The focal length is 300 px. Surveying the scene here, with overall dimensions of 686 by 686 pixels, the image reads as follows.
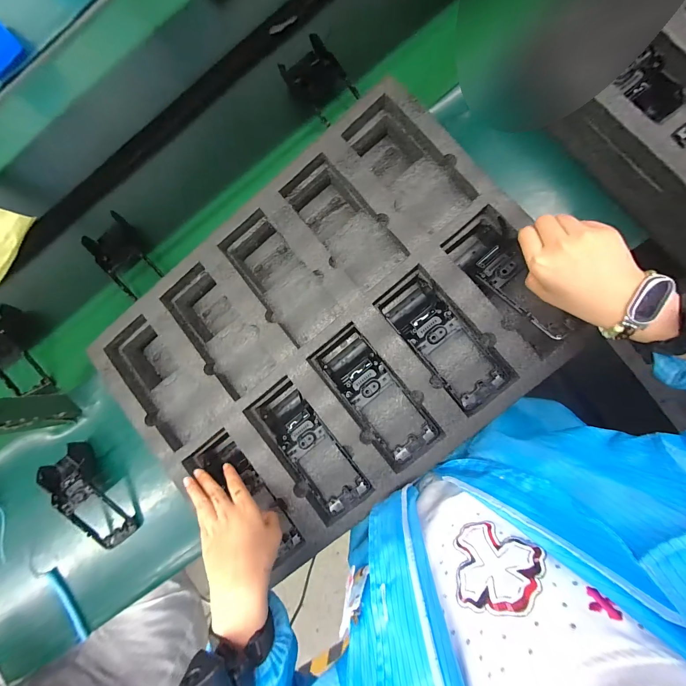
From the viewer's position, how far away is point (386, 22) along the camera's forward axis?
0.518m

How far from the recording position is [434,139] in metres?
0.401

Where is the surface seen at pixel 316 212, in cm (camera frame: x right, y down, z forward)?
(-4.2, -20.7, 47.9)

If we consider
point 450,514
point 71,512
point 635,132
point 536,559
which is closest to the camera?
point 536,559

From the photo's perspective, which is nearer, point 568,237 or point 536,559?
point 536,559

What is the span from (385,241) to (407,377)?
0.192 metres

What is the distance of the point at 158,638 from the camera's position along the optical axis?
26.35 inches

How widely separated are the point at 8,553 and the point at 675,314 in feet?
3.283

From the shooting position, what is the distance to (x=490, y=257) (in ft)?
1.319

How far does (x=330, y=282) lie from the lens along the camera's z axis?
41.0cm

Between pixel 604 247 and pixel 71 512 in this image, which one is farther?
pixel 71 512

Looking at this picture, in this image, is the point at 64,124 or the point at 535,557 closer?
the point at 535,557

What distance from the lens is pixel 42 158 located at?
2.244 feet

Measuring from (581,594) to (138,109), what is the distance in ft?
3.611

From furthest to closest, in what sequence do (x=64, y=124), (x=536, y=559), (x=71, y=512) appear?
1. (x=64, y=124)
2. (x=71, y=512)
3. (x=536, y=559)

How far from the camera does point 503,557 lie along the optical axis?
0.731 feet

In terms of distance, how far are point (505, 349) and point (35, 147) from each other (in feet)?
3.372

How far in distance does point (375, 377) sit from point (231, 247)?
0.939 feet

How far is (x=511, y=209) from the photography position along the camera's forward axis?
0.384 meters

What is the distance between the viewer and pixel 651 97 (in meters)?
0.410

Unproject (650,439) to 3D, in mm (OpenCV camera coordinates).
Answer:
(252, 79, 248)

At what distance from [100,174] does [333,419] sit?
648 mm

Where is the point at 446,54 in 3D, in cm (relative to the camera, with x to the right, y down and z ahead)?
(16.6, -46.5, 48.5)
